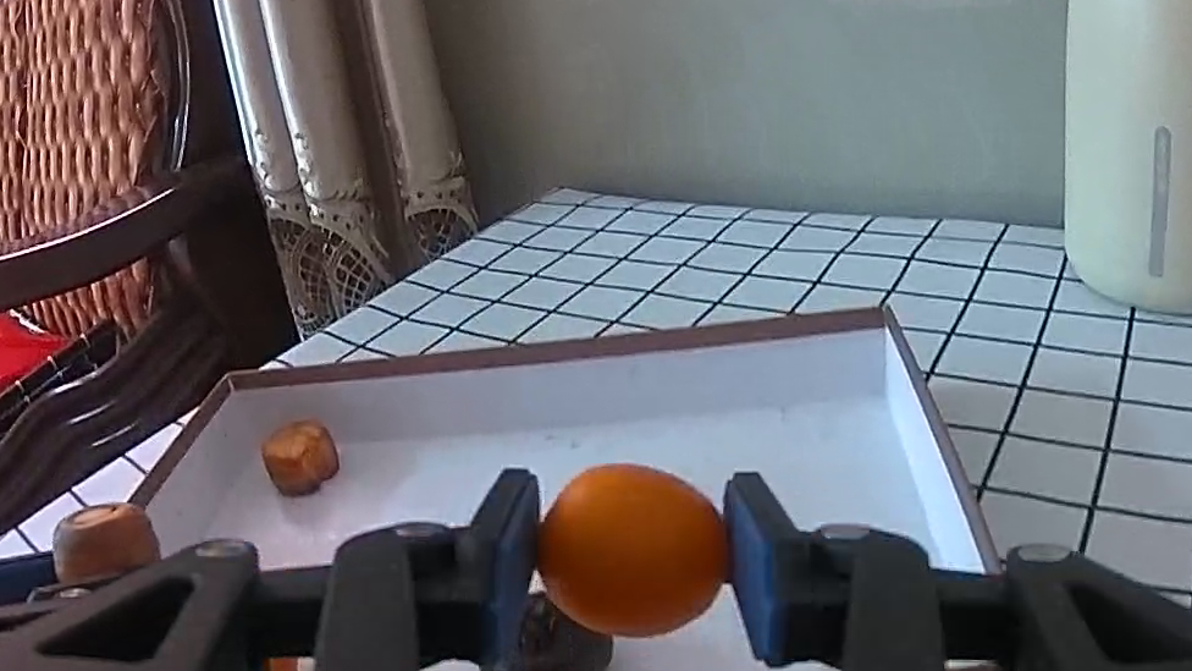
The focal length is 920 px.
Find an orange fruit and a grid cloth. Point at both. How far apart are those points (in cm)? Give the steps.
Orange fruit: pixel (630, 542), depth ≈ 12.4 cm
Grid cloth: pixel (1146, 441), depth ≈ 33.9 cm
Gap across the image ≈ 22.1 cm
Depth gap = 33.9 − 12.4 = 21.5 cm
Total distance = √(gap across the image² + depth gap²) = √(22.1² + 21.5²) = 30.8 cm
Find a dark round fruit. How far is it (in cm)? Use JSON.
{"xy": [556, 656], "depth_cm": 26.5}
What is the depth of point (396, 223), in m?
0.78
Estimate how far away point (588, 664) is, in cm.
26.9
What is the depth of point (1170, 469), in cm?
32.0
